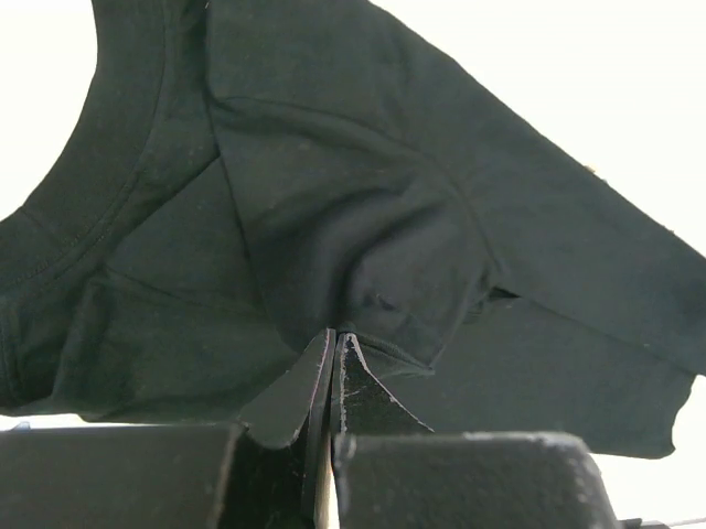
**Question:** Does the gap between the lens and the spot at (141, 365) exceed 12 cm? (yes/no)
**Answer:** Yes.

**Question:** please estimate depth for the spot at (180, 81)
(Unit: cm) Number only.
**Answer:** 19

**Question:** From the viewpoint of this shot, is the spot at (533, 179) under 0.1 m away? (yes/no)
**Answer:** No.

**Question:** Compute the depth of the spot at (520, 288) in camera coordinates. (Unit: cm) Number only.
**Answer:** 32

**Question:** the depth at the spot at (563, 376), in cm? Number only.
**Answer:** 38

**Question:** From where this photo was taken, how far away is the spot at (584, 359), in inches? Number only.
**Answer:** 15

